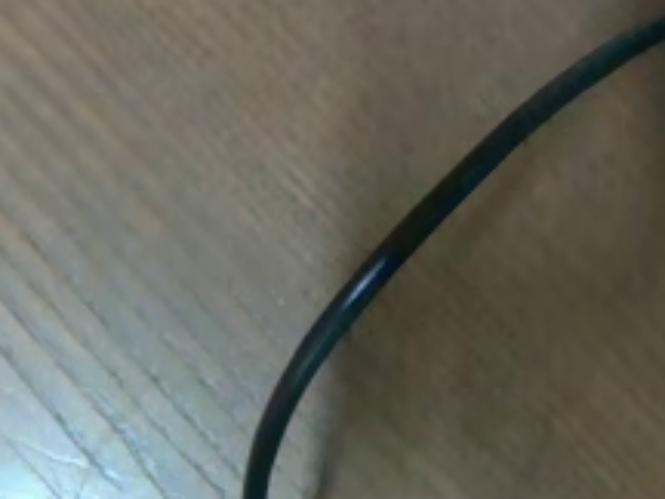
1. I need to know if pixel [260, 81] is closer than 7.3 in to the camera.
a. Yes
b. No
b. No
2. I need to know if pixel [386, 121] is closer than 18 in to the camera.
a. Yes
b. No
a. Yes
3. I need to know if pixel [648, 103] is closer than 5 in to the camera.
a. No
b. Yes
a. No
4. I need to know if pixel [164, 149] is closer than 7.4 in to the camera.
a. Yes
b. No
b. No
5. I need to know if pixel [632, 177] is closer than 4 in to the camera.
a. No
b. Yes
a. No
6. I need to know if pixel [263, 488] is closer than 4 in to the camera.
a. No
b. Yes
a. No
